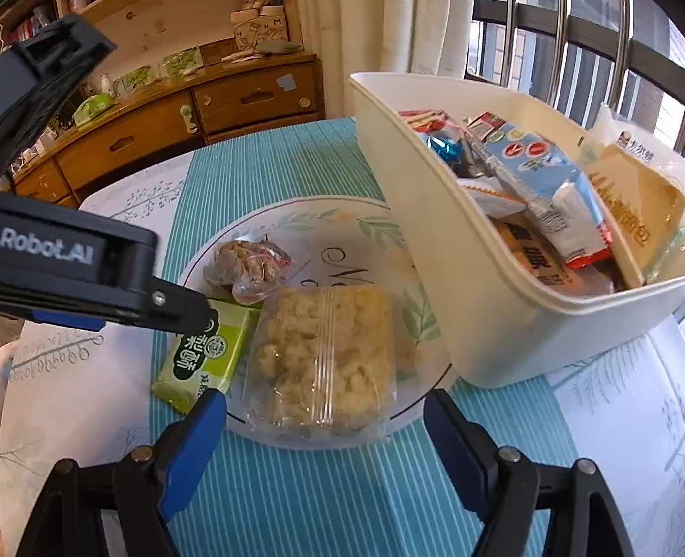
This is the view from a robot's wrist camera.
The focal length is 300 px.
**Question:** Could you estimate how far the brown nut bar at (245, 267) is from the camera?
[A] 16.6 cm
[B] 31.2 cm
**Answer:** A

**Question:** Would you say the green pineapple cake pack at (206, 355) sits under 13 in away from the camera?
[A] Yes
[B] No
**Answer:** A

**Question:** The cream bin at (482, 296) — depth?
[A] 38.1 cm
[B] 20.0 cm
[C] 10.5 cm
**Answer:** C

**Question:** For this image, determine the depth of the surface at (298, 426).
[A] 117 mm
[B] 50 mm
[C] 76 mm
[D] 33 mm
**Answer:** A

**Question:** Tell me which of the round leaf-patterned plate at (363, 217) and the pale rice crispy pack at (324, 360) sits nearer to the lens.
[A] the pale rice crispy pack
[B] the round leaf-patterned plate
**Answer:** A

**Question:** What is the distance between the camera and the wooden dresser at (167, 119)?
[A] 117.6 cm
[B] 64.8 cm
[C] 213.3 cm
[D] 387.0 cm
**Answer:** B

